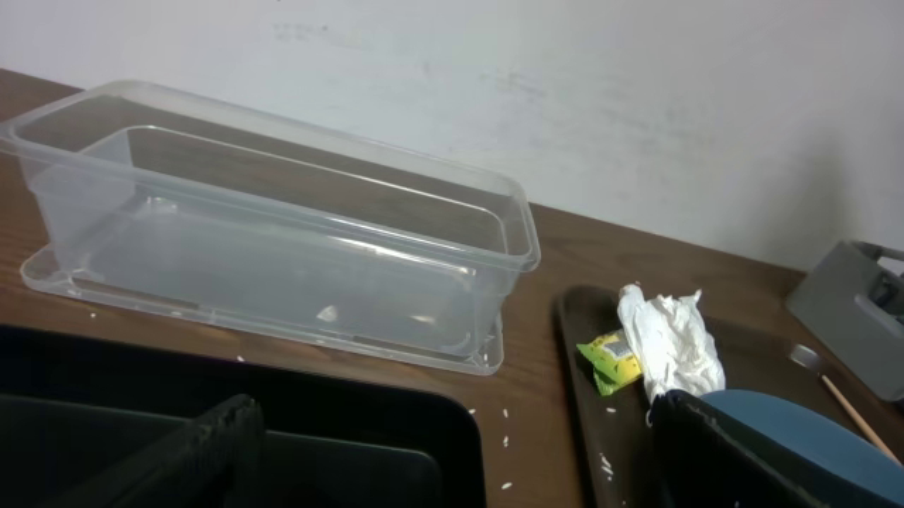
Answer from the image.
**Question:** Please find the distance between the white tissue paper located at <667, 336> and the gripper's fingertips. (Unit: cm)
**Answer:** 31.7cm

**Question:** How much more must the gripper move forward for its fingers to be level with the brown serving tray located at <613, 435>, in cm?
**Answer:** 15.8cm

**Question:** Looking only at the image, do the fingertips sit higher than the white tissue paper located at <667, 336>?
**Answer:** no

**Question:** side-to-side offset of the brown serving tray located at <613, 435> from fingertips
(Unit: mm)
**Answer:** 110mm to the right

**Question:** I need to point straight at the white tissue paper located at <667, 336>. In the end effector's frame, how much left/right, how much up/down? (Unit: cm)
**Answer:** 16.8cm to the right / 14.5cm down

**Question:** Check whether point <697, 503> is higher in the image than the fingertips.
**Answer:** no

